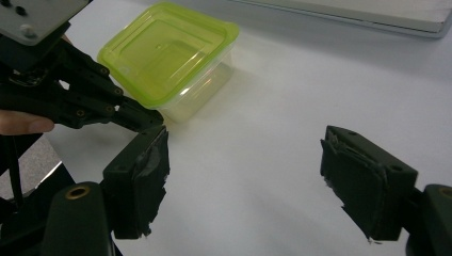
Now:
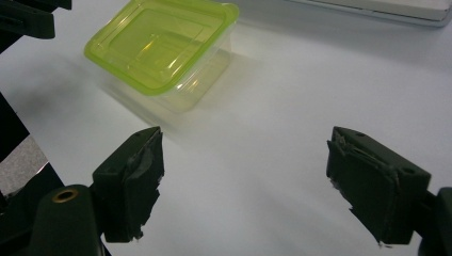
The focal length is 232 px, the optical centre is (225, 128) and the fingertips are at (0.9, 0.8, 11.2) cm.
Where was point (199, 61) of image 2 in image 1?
[201, 72]
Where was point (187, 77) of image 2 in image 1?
[189, 87]
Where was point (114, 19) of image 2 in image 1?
[126, 28]
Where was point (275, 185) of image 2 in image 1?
[274, 187]
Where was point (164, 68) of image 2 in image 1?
[169, 78]
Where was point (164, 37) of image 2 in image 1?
[173, 47]
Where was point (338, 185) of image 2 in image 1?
[331, 183]
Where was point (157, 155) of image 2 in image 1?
[163, 153]
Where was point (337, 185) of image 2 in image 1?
[330, 183]
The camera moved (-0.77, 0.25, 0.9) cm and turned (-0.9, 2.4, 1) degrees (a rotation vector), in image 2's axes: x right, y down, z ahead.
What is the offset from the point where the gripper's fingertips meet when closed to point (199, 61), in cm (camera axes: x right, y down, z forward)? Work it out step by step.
Match in image 1: (201, 72)
Lens distortion: small
Corrected for the turn = (201, 72) rotated by (0.9, -2.4, -1) degrees = (190, 68)
Parallax in x = 190 - 199 = -9 px, too small to triangulate
Estimated depth: about 18.8 cm
Right of the camera = (x - centre x) * depth / focal length = (199 - 225) * 18.8 / 232 = -2.1 cm
Down from the camera = (y - centre y) * depth / focal length = (61 - 128) * 18.8 / 232 = -5.4 cm
Offset = (right, down, depth) - fingertips = (-2.1, -5.4, 18.8) - (0.9, 0.8, 11.2) = (-3.0, -6.2, 7.6) cm
Between the fingers? no
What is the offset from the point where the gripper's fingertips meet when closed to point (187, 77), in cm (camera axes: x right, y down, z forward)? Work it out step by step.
Match in image 1: (189, 87)
Lens distortion: small
Corrected for the turn = (189, 87) rotated by (0.9, -2.4, -1) degrees = (178, 84)
Parallax in x = 178 - 187 = -9 px, too small to triangulate
Estimated depth: about 18.6 cm
Right of the camera = (x - centre x) * depth / focal length = (187 - 225) * 18.6 / 232 = -3.0 cm
Down from the camera = (y - centre y) * depth / focal length = (77 - 128) * 18.6 / 232 = -4.1 cm
Offset = (right, down, depth) - fingertips = (-3.0, -4.1, 18.6) - (0.9, 0.8, 11.2) = (-3.9, -4.9, 7.4) cm
Between the fingers? no
